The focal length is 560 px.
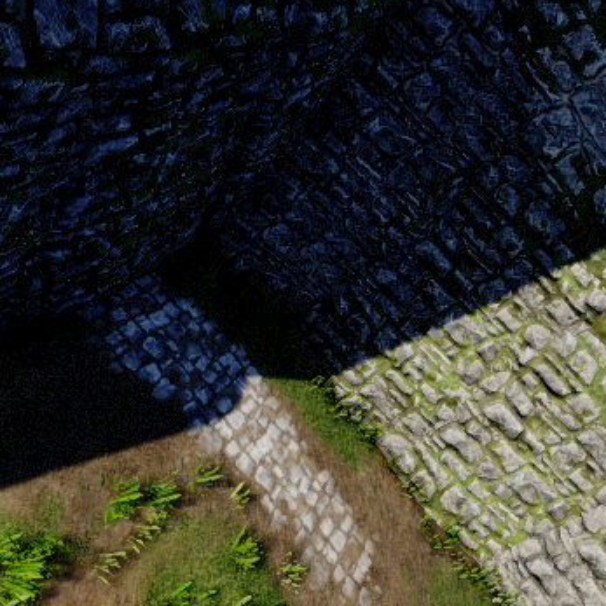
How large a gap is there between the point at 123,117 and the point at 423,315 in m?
6.89

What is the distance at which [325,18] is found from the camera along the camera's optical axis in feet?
23.0

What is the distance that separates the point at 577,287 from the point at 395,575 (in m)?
6.35

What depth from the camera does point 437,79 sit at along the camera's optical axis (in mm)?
9404

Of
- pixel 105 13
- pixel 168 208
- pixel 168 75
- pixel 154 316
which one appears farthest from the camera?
pixel 154 316

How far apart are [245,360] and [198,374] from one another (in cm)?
113

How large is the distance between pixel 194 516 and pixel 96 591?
143cm

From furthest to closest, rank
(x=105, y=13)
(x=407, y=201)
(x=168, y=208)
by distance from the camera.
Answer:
(x=407, y=201) → (x=168, y=208) → (x=105, y=13)

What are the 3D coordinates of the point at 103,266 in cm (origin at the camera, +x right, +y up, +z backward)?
(-264, 54, -817)

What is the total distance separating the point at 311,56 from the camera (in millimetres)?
7498

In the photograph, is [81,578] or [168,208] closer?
[81,578]

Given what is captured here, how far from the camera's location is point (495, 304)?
10.5m

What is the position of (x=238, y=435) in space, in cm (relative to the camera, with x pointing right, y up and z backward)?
(-98, -215, -965)

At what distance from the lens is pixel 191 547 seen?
8.24m

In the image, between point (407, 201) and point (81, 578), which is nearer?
point (81, 578)

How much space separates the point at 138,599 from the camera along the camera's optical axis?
773 cm

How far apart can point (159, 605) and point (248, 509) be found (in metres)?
1.96

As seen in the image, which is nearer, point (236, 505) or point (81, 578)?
point (81, 578)

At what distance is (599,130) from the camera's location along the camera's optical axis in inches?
351

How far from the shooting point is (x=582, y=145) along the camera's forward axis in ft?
30.0

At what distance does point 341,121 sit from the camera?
9902mm

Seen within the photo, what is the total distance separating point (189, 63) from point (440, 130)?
210 inches

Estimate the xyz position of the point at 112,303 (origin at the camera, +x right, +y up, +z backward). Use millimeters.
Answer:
(-2867, 44, -9315)
